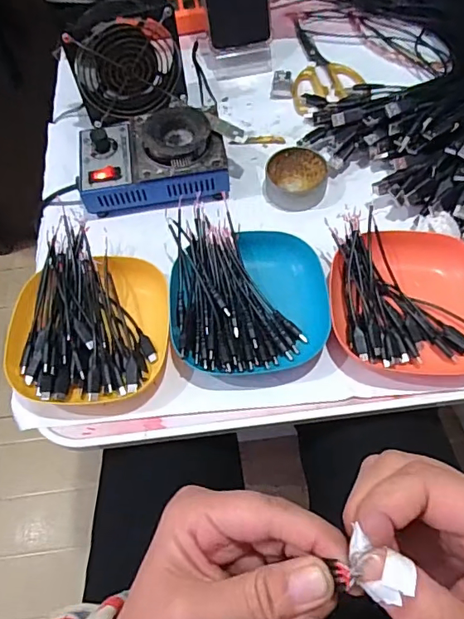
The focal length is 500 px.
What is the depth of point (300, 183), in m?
0.507
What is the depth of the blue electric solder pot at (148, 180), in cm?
51.3
